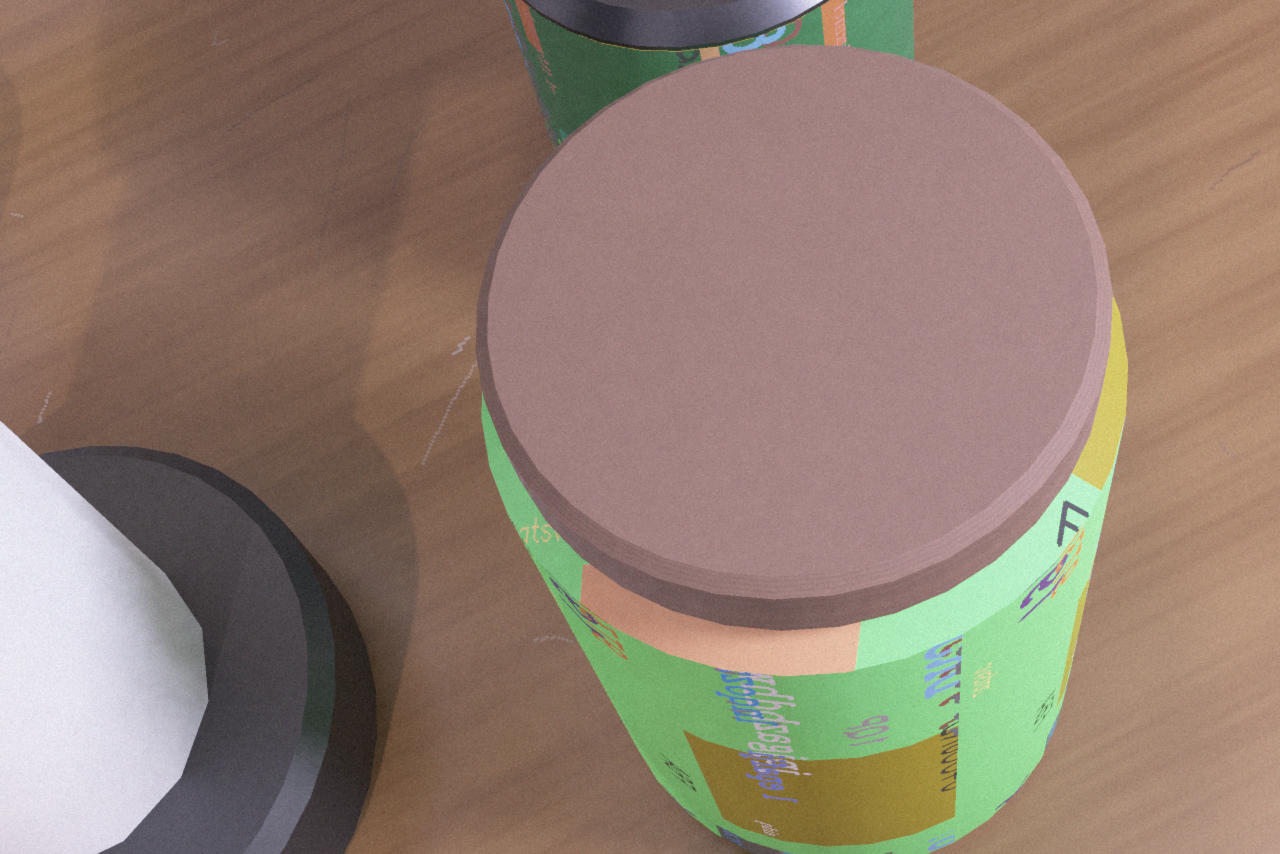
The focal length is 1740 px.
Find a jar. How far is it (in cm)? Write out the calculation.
Location: (811, 435)
Endpoints: (487, 449), (1118, 449)
Size in the image = 1118 − 487 = 631 px
True size ≈ 8.3 cm
Depth = focal length × true size ÷ size in the image = 1740 × 8.3 ÷ 631 = 22.9 cm
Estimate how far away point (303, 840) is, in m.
0.317
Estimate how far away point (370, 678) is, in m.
0.348
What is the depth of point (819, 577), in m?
0.202
